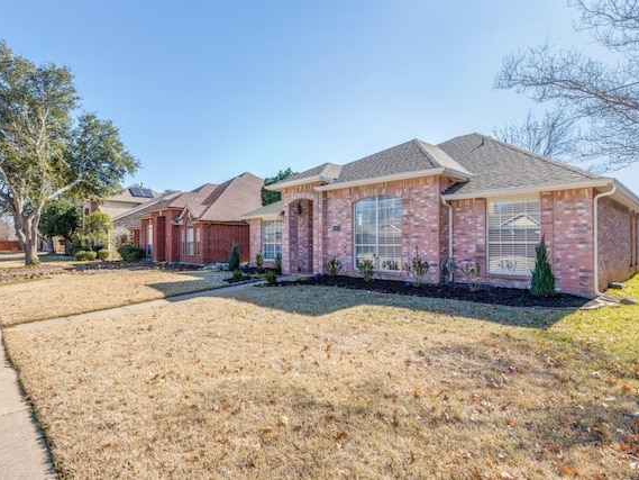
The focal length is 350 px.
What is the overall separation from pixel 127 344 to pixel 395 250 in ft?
30.4

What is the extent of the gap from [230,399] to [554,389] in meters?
3.91

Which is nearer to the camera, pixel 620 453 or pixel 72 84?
pixel 620 453

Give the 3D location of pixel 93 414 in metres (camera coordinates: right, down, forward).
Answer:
(-2.41, 1.86, 3.70)

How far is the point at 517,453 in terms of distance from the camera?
9.87 ft

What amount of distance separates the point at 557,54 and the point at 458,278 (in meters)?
6.79

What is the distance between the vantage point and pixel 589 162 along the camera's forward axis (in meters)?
8.59

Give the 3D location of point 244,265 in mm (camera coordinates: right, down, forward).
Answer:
(-4694, 1614, 21633)

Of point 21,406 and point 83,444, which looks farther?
point 21,406

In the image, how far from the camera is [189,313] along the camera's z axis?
869 cm

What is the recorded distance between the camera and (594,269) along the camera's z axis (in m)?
9.44

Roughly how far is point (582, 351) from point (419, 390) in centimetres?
327

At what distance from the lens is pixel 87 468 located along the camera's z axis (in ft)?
9.29

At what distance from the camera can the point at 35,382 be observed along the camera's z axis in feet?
14.8

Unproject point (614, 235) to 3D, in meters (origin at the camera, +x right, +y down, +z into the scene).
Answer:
(10.34, -0.16, 12.16)

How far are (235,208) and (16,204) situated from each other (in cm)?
1477

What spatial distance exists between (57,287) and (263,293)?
894 centimetres

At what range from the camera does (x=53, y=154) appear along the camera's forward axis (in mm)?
23971

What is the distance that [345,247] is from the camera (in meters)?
14.3

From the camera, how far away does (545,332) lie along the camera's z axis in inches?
262

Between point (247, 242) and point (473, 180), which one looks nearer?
point (473, 180)

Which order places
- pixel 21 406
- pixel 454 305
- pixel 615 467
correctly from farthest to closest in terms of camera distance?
1. pixel 454 305
2. pixel 21 406
3. pixel 615 467

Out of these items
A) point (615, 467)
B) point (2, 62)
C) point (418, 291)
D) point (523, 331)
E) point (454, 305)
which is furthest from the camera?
point (2, 62)
